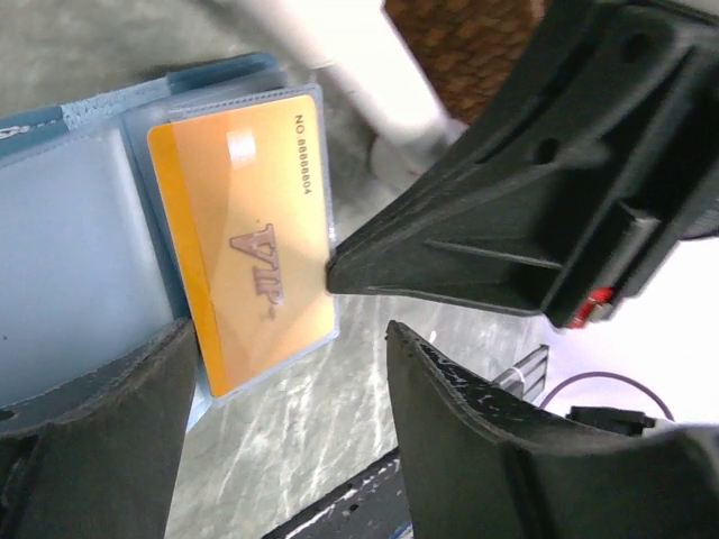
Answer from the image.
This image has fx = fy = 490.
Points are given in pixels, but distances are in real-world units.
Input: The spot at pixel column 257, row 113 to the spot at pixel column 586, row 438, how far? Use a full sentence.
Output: The distance from the spot at pixel column 257, row 113 to the spot at pixel column 586, row 438 is 11.1 centimetres.
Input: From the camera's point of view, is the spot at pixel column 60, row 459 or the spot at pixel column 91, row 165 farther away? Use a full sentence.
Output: Of the spot at pixel column 91, row 165 and the spot at pixel column 60, row 459, the one sitting further away is the spot at pixel column 91, row 165.
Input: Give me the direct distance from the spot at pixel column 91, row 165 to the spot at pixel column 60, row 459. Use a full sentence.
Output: The Euclidean distance from the spot at pixel column 91, row 165 to the spot at pixel column 60, row 459 measures 7.3 centimetres.
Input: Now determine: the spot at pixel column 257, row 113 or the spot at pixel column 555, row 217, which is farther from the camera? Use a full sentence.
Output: Of the spot at pixel column 257, row 113 and the spot at pixel column 555, row 217, the one with the larger depth is the spot at pixel column 555, row 217.
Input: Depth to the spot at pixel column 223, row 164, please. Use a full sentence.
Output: As far as I can tell, the spot at pixel column 223, row 164 is 12.9 centimetres from the camera.
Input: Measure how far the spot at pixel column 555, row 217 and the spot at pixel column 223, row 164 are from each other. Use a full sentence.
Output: As the crow flies, the spot at pixel column 555, row 217 to the spot at pixel column 223, row 164 is 11.3 centimetres.
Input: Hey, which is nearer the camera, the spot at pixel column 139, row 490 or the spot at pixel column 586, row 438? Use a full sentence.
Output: Of the spot at pixel column 139, row 490 and the spot at pixel column 586, row 438, the lower depth value goes to the spot at pixel column 586, row 438.
